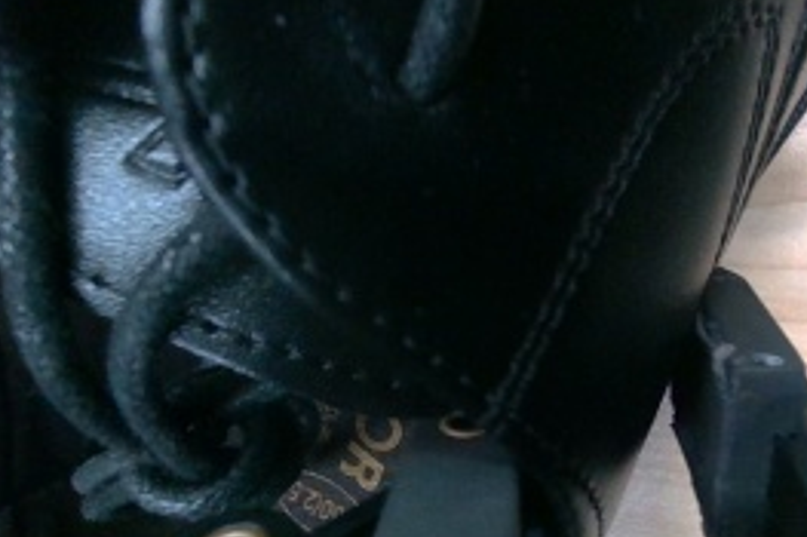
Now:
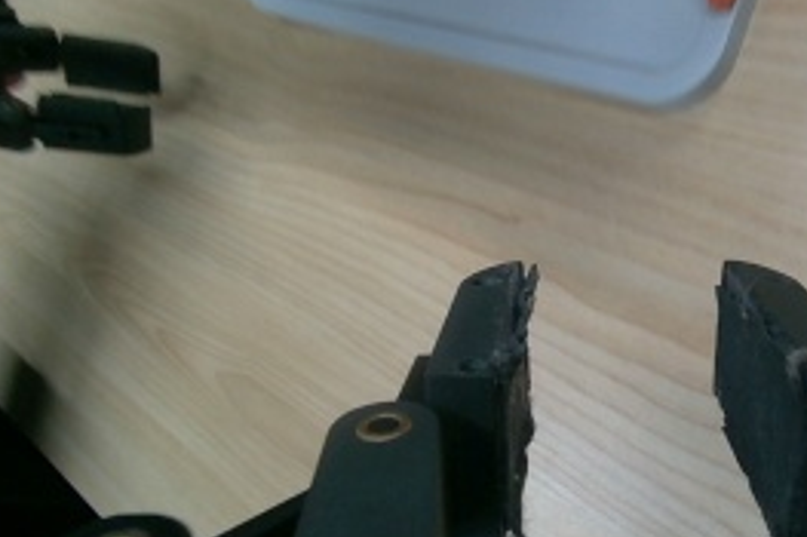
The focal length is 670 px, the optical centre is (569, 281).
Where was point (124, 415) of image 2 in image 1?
out of view
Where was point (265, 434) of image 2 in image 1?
out of view
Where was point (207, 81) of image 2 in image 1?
out of view
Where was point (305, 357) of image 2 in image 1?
out of view
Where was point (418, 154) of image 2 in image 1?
out of view
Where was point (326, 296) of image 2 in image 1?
out of view
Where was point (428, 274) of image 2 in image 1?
out of view
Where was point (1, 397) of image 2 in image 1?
out of view
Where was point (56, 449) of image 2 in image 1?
out of view
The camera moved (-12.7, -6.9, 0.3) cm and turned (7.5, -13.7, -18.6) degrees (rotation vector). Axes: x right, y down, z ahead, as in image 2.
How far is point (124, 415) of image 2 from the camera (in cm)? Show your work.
Match in image 1: out of view, so can't triangulate
Estimated depth ≈ 38.2 cm
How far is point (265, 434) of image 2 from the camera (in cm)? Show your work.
Match in image 1: out of view, so can't triangulate
Estimated depth ≈ 31.5 cm
